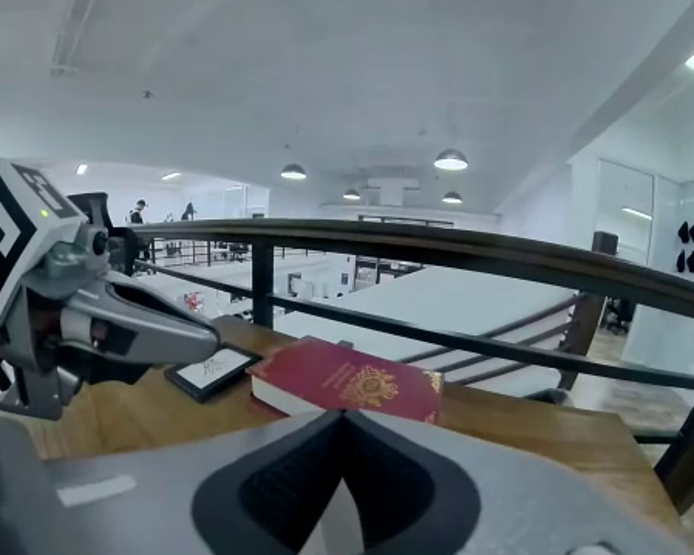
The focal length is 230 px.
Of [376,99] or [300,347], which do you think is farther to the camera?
[376,99]

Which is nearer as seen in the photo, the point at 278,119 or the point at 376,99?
the point at 376,99

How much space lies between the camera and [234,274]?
457.3cm

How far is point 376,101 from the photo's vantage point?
10.630ft

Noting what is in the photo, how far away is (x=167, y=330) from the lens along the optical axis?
0.124 m

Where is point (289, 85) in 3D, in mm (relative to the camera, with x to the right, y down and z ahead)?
(-829, -2876, 2936)

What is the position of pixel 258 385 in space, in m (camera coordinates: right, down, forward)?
(-0.132, 0.160, 0.313)

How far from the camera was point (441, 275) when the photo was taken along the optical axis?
197.5cm

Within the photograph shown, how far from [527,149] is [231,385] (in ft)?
13.538

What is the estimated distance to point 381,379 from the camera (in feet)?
1.091

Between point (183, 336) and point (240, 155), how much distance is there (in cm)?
542.3

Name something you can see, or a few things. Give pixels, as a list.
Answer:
- case (317, 549)

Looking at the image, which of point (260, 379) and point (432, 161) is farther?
point (432, 161)

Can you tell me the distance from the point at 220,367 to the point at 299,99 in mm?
4189

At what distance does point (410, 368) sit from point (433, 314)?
173.5 cm

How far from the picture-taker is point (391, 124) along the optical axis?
3.748 metres

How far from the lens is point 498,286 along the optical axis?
175.9 cm

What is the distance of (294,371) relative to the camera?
32.9cm
